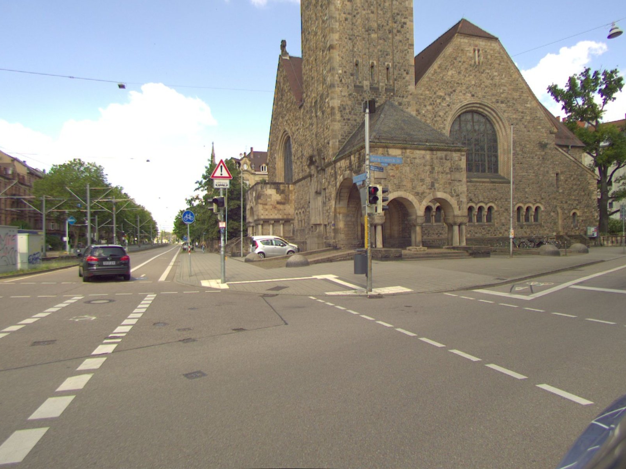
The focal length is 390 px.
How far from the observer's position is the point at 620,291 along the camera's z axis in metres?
10.7

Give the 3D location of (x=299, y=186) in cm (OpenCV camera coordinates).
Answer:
(-135, -432, 3634)

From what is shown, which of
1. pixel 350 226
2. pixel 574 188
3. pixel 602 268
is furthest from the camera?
pixel 574 188

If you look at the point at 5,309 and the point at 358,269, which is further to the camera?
the point at 358,269

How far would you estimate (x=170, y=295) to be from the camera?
1135 centimetres

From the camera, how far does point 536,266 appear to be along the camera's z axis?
18.1 meters

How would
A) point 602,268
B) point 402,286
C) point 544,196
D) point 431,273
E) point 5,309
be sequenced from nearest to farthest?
point 5,309 < point 402,286 < point 431,273 < point 602,268 < point 544,196

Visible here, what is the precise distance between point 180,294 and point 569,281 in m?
12.3

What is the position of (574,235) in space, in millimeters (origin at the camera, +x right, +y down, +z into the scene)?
(24592, 55, 37966)

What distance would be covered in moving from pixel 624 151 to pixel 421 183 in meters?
45.9

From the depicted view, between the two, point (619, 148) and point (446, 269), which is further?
point (619, 148)

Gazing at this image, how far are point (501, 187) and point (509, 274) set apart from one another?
2310cm

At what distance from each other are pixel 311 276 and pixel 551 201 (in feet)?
101

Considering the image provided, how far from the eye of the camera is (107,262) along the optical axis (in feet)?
48.2

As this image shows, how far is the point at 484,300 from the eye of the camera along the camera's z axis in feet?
32.7

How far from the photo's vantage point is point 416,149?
2407 cm

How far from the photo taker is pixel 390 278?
14571 millimetres

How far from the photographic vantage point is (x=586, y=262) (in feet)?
66.1

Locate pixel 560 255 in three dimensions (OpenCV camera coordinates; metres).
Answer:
(15.39, 1.23, 25.17)

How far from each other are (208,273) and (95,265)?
5.12m

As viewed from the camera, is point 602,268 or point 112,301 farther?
point 602,268

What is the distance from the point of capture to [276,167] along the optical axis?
147 ft

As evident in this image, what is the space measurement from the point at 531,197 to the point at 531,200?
249mm
